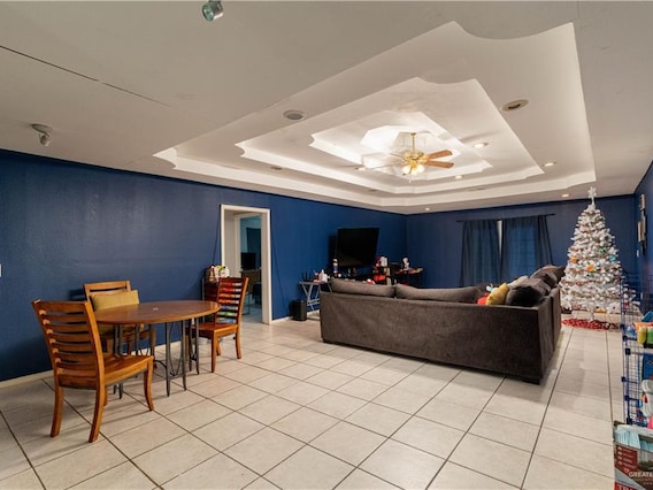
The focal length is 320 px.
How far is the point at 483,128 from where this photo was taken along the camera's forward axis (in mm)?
3756

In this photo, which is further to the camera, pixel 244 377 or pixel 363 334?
pixel 363 334

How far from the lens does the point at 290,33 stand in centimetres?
154

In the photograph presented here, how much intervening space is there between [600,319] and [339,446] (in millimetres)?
5563

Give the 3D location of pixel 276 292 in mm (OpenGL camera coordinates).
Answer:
(-913, -871, -5910)

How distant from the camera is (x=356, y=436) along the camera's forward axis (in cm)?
222

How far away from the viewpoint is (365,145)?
4.54 m

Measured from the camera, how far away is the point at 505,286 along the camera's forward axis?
339 centimetres

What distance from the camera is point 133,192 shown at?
422 centimetres

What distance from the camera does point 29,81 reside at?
1.94 m

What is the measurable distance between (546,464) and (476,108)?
2.98 meters

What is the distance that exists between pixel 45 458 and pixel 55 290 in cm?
210

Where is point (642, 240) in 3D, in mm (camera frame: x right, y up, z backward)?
(4894, 62, -5019)

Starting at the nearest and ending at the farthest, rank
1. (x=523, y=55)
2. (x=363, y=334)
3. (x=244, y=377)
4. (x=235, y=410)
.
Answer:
(x=523, y=55) → (x=235, y=410) → (x=244, y=377) → (x=363, y=334)

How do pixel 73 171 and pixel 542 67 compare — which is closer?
pixel 542 67

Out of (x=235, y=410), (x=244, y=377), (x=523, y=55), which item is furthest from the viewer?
(x=244, y=377)

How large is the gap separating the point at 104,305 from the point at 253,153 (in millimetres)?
2527

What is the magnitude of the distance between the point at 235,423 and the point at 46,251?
114 inches

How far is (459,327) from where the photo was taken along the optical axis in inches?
132

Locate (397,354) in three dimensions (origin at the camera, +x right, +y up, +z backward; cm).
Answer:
(86, -133, -392)

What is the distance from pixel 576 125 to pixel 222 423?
4.26 m

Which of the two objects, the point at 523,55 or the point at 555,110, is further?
the point at 555,110

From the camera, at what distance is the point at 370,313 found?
13.0ft
